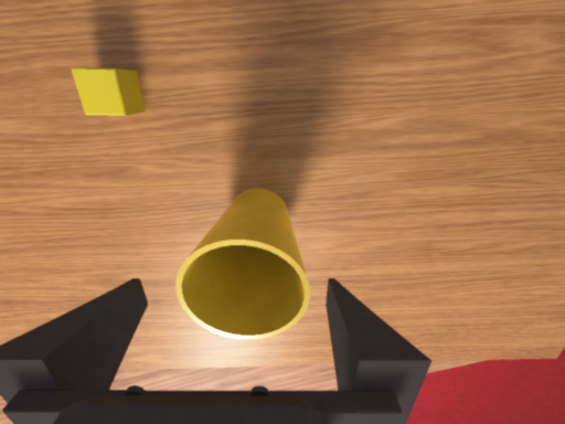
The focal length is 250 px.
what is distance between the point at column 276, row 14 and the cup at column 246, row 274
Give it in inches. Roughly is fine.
7 inches
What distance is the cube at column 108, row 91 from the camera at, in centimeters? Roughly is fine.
14 centimeters
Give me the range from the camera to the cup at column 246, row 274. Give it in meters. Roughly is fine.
0.18 meters
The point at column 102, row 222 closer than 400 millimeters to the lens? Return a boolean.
True
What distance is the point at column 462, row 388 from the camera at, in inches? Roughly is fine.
70 inches
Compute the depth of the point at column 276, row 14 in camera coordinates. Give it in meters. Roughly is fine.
0.15 meters
